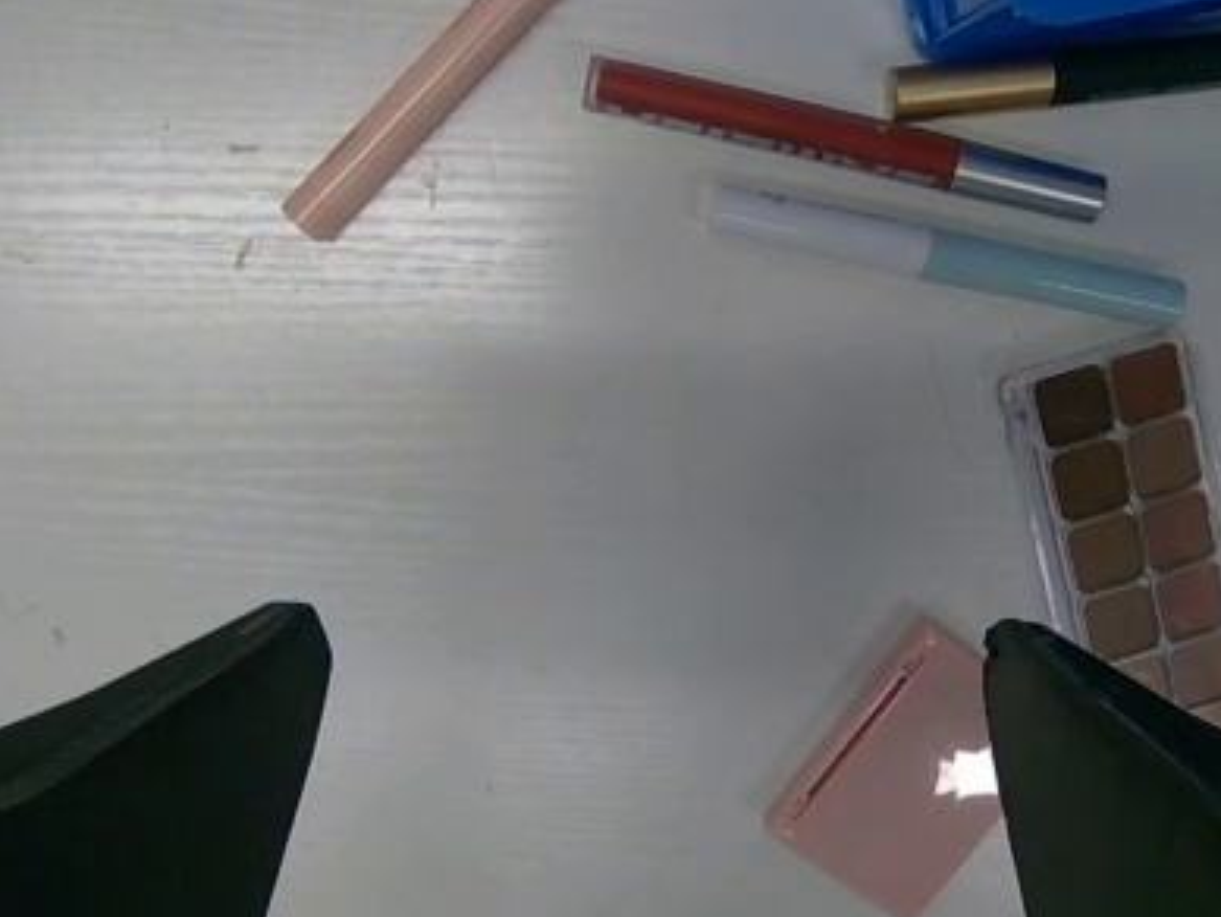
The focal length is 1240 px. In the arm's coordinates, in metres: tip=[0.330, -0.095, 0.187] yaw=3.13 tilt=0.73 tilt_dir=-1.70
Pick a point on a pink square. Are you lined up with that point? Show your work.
Pink square: pixel (892, 767)
Where the gripper would land, going straight down: (608, 458)
Error right in the picture ≈ 0.076 m
Error up in the picture ≈ -0.085 m
Picture right, in the arm's axes = (cos(yaw), sin(yaw)) = (cos(3.13), sin(3.13)) = (-1.000, 0.012)
Picture up, in the arm's axes = (-sin(yaw), cos(yaw)) = (-0.012, -1.000)
Move = error right × picture right + error up × picture up = 0.076 × (-1.000, 0.012) + (-0.085) × (-0.012, -1.000) = (-0.075, 0.086) m
Target = tip + move = (0.330, -0.095) + (-0.075, 0.086) = (0.255, -0.009) m
Length of the move = √((-0.075)² + 0.086²) = 0.114 m
Lined up (within 0.02 m)? 0.114 ≥ 0.02, so no
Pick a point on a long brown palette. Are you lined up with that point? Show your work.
Long brown palette: pixel (1144, 538)
Where the gripper would land, going straight down: (608, 458)
Error right in the picture ≈ 0.144 m
Error up in the picture ≈ -0.023 m
Picture right, in the arm's axes = (cos(yaw), sin(yaw)) = (cos(3.13), sin(3.13)) = (-1.000, 0.012)
Picture up, in the arm's axes = (-sin(yaw), cos(yaw)) = (-0.012, -1.000)
Move = error right × picture right + error up × picture up = 0.144 × (-1.000, 0.012) + (-0.023) × (-0.012, -1.000) = (-0.144, 0.025) m
Target = tip + move = (0.330, -0.095) + (-0.144, 0.025) = (0.186, -0.070) m
Length of the move = √((-0.144)² + 0.025²) = 0.146 m
Lined up (within 0.02 m)? 0.146 ≥ 0.02, so no
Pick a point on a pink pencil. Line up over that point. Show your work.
Pink pencil: pixel (491, 20)
Where the gripper would land, going straight down: (608, 458)
Error right in the picture ≈ -0.027 m
Error up in the picture ≈ 0.107 m
Picture right, in the arm's axes = (cos(yaw), sin(yaw)) = (cos(3.13), sin(3.13)) = (-1.000, 0.012)
Picture up, in the arm's axes = (-sin(yaw), cos(yaw)) = (-0.012, -1.000)
Move = error right × picture right + error up × picture up = -0.027 × (-1.000, 0.012) + 0.107 × (-0.012, -1.000) = (0.026, -0.107) m
Target = tip + move = (0.330, -0.095) + (0.026, -0.107) = (0.356, -0.202) m
Length of the move = √(0.026² + (-0.107)²) = 0.110 m
Lined up to begin with (within 0.02 m)? 0.110 ≥ 0.02, so no
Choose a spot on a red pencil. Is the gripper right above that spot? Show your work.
Red pencil: pixel (839, 136)
Where the gripper would land, going straight down: (608, 458)
Error right in the picture ≈ 0.056 m
Error up in the picture ≈ 0.080 m
Picture right, in the arm's axes = (cos(yaw), sin(yaw)) = (cos(3.13), sin(3.13)) = (-1.000, 0.012)
Picture up, in the arm's axes = (-sin(yaw), cos(yaw)) = (-0.012, -1.000)
Move = error right × picture right + error up × picture up = 0.056 × (-1.000, 0.012) + 0.080 × (-0.012, -1.000) = (-0.057, -0.079) m
Target = tip + move = (0.330, -0.095) + (-0.057, -0.079) = (0.273, -0.174) m
Length of the move = √((-0.057)² + (-0.079)²) = 0.097 m
Lined up (within 0.02 m)? 0.097 ≥ 0.02, so no
